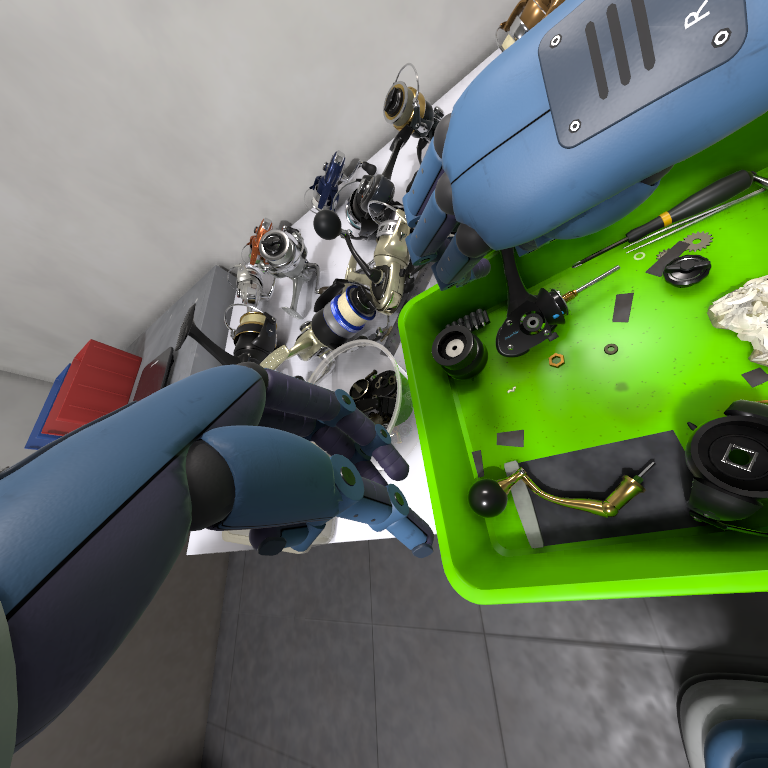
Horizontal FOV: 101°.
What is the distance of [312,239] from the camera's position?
656 mm

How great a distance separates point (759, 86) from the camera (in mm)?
78

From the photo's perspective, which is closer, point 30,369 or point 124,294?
point 124,294

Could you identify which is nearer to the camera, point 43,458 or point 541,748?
point 43,458

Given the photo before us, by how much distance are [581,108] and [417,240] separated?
3.61 inches

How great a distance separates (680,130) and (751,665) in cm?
102.5

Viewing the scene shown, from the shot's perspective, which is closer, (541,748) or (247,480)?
(247,480)

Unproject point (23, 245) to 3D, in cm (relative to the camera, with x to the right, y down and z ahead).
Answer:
(-86.7, -33.3, 75.5)

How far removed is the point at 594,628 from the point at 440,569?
0.412 metres

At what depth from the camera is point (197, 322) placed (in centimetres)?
76.1

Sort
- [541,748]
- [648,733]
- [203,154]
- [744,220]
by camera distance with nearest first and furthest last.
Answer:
[744,220] → [203,154] → [648,733] → [541,748]

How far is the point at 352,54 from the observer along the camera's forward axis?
0.500 meters

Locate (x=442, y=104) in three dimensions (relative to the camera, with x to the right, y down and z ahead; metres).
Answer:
(0.100, -0.478, 0.536)

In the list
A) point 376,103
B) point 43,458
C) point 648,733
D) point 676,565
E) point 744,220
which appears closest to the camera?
point 43,458

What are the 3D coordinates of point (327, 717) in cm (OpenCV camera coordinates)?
(-19.2, 113.3, 106.6)

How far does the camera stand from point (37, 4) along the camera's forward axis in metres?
0.434

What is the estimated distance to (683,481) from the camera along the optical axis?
0.691 ft

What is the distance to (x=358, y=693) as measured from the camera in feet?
3.385

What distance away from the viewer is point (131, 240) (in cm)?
76.3

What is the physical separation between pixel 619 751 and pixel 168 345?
4.615 ft

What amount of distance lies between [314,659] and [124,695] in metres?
0.755

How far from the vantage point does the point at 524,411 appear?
0.287 metres

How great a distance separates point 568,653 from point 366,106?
1268mm
